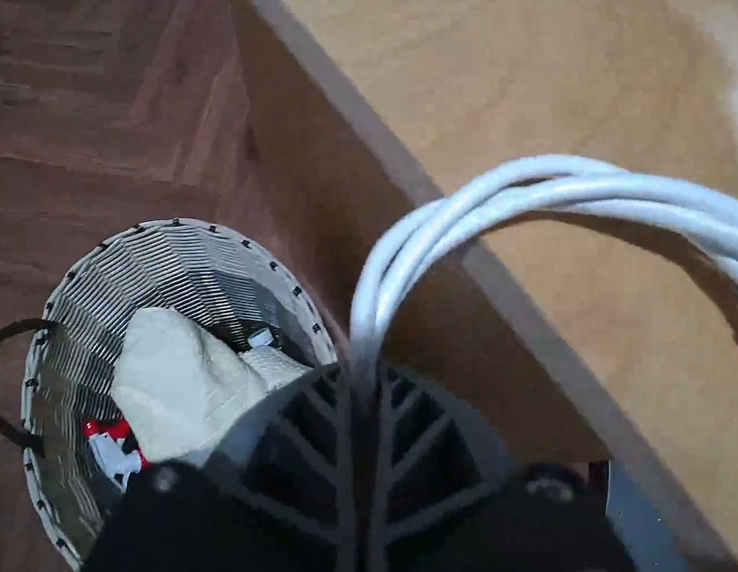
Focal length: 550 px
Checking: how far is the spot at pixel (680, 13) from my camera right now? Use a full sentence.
The camera is separated from the spot at pixel (680, 13) by 149mm.
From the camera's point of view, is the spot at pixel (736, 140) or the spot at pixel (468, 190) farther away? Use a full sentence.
Between the spot at pixel (468, 190) and the spot at pixel (736, 140), the more distant from the lens is the spot at pixel (736, 140).
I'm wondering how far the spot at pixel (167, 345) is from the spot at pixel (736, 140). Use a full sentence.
The 3D distance between the spot at pixel (736, 140) and the spot at pixel (167, 345) comes to 589mm.
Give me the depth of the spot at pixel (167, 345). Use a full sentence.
As far as I can tell, the spot at pixel (167, 345) is 615mm from the camera.
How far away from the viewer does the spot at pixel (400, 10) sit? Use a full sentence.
The estimated depth of the spot at pixel (400, 10) from the camera is 140mm.
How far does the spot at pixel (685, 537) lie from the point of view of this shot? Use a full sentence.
The spot at pixel (685, 537) is at a depth of 112mm.
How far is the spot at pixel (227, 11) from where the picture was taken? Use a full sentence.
Seen from the camera, the spot at pixel (227, 11) lies at a depth of 1066mm.
